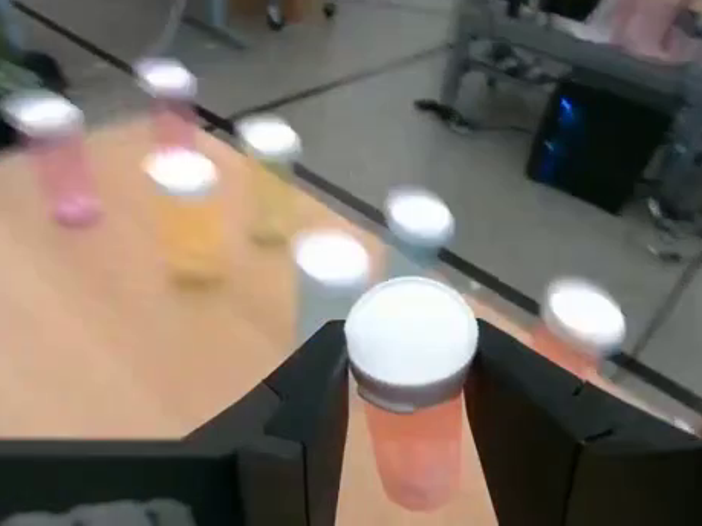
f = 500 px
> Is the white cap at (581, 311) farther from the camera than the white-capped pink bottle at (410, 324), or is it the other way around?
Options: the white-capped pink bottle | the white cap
the white cap
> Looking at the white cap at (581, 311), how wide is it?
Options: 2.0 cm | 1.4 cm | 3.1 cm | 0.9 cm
3.1 cm
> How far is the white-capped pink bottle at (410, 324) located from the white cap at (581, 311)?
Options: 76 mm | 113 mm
113 mm
